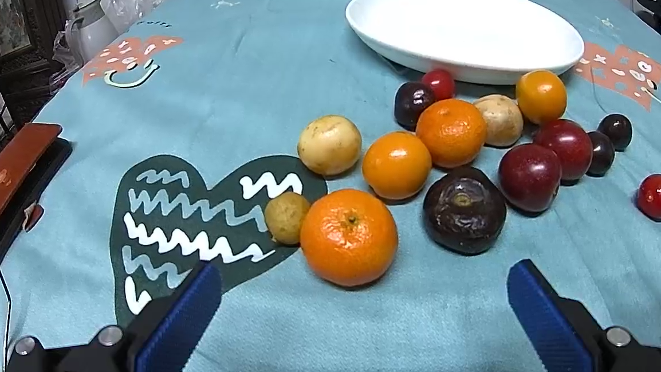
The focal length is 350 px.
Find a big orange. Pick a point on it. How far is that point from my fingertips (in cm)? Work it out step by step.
Where the fingertips would meet: at (362, 253), depth: about 13.1 cm
Big orange: at (349, 233), depth: about 14.9 cm
Ahead = object depth - fingertip depth = 14.9 - 13.1 = 1.8 cm
Right of the fingertips: about -0.6 cm
Down from the fingertips: about -0.4 cm
Straight-line distance = sqrt(ahead^2 + right^2 + down^2) = sqrt(1.8^2 + (-0.6)^2 + (-0.4)^2) = 1.9 cm
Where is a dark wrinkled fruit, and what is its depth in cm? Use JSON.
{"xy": [463, 207], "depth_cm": 17.5}
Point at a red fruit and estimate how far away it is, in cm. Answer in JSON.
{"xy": [565, 137], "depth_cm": 19.3}
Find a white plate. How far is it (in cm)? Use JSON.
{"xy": [488, 36], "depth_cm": 36.3}
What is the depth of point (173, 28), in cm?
42.1
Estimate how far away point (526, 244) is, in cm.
17.5
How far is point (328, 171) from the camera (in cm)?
21.0
